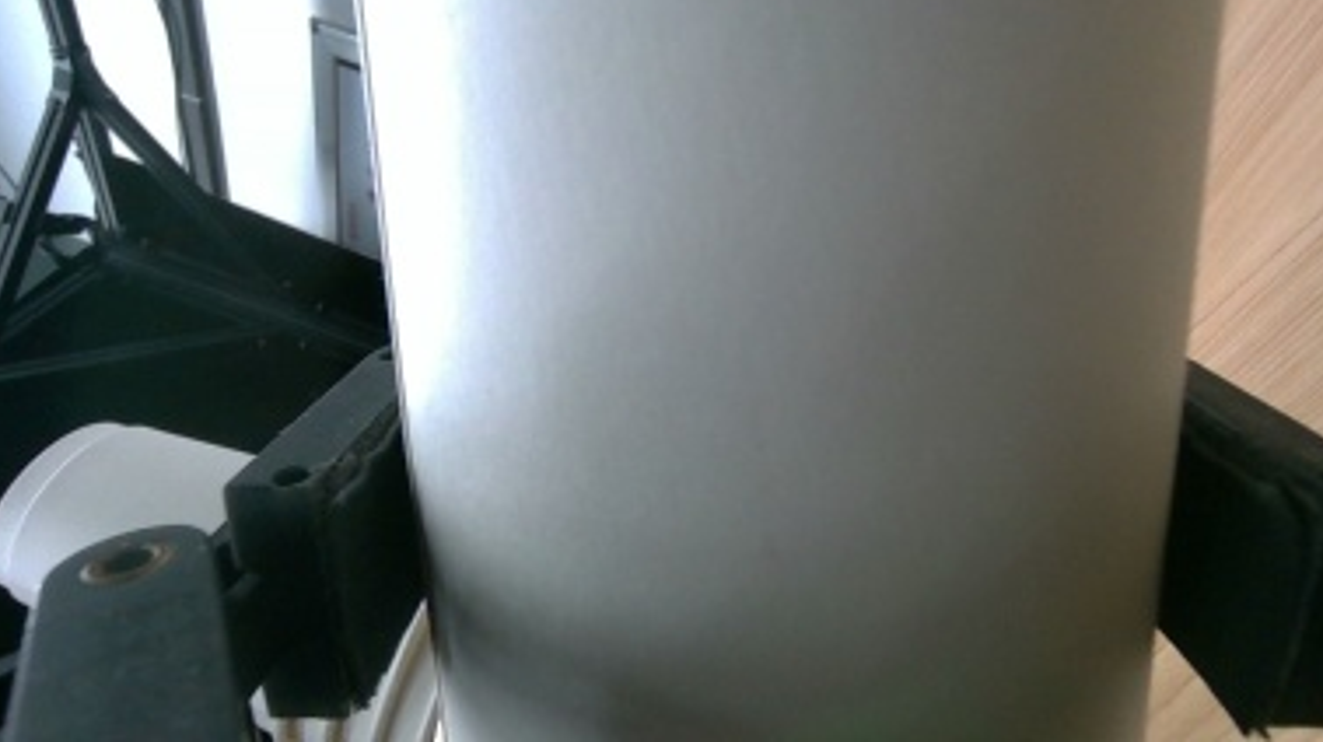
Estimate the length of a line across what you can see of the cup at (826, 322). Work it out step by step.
Actual span ≈ 6.7 cm
Endpoints: (393, 322), (1188, 322)
Span in pixels = 1188 − 393 = 795 px
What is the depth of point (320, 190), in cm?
181.4
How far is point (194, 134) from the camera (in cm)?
172.0
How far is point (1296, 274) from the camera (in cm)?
22.0
